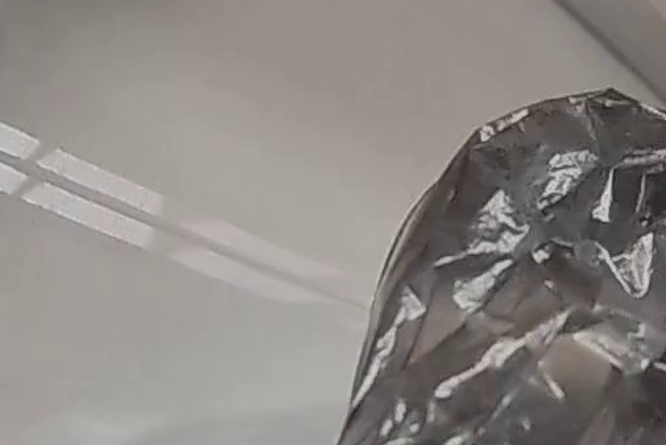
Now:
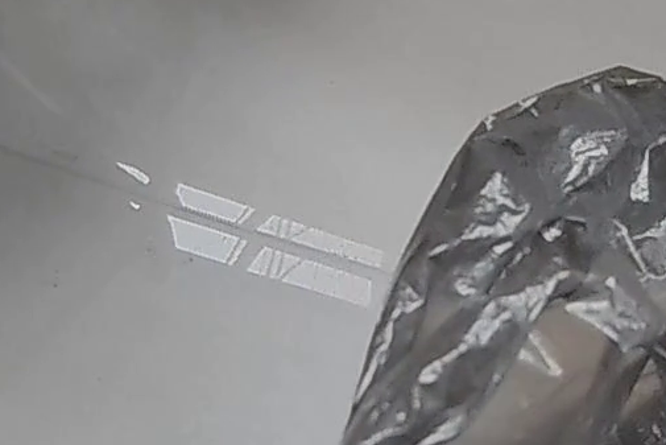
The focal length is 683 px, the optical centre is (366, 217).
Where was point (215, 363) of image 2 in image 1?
[53, 325]
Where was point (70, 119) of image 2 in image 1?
out of view
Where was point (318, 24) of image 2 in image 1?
[169, 1]
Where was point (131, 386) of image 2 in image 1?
out of view
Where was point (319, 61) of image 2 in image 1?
[167, 38]
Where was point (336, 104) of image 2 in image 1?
[178, 83]
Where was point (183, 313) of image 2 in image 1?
[25, 276]
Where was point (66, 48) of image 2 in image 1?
out of view
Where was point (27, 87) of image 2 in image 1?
out of view
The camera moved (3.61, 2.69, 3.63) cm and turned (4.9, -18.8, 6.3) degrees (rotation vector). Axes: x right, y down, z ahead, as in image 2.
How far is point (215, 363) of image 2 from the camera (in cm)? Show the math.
In image 1: (53, 325)
Lens distortion: too large to triangulate
Depth ≈ 33.8 cm
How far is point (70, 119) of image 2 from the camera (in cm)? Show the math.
In image 1: out of view, so can't triangulate
Depth ≈ 35.9 cm
